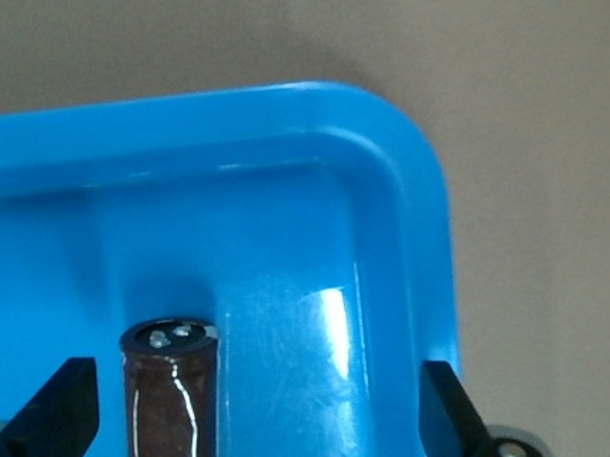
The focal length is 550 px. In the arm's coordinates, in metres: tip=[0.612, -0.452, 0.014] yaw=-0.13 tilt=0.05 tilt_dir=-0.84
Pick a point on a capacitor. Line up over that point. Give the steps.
Capacitor: at (171, 418)
Going straight down, the gripper lands at: (260, 360)
Offset right in the image ≈ -0.026 m
Offset up in the image ≈ -0.006 m
Image right, in the arm's axes = (cos(yaw), sin(yaw)) = (cos(-0.13), sin(-0.13)) = (0.992, -0.130)
Image up, in the arm's axes = (-sin(yaw), cos(yaw)) = (0.130, 0.992)
Move = offset right * image right + offset up * image up = -0.026 * (0.992, -0.130) + (-0.006) * (0.130, 0.992) = (-0.027, -0.003) m
Target = tip + move = (0.612, -0.452) + (-0.027, -0.003) = (0.585, -0.455) m
Distance to move = sqrt((-0.027)^2 + (-0.003)^2) = 0.027 m
Already lined up (within 0.02 m)? 0.027 >= 0.02, so no
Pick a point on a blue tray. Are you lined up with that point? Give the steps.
Blue tray: at (261, 99)
Going straight down, the gripper lands at: (260, 360)
Offset right in the image ≈ 0.004 m
Offset up in the image ≈ 0.086 m
Image right, in the arm's axes = (cos(yaw), sin(yaw)) = (cos(-0.13), sin(-0.13)) = (0.992, -0.130)
Image up, in the arm's axes = (-sin(yaw), cos(yaw)) = (0.130, 0.992)
Move = offset right * image right + offset up * image up = 0.004 * (0.992, -0.130) + 0.086 * (0.130, 0.992) = (0.015, 0.085) m
Target = tip + move = (0.612, -0.452) + (0.015, 0.085) = (0.627, -0.367) m
Distance to move = sqrt(0.015^2 + 0.085^2) = 0.086 m
Lined up (within 0.02 m)? 0.086 >= 0.02, so no
